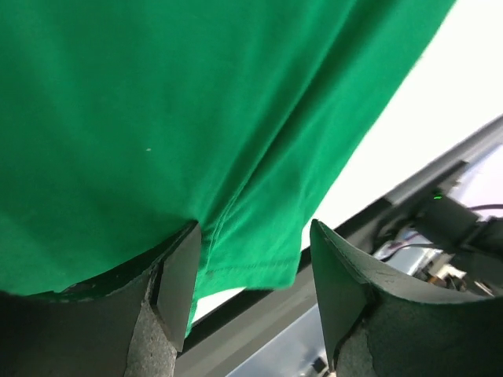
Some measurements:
1. How much left-right adjustment before the fingers are lined up with the green cloth at <154, 115> (inches)? Tell me briefly.
1.3in to the left.
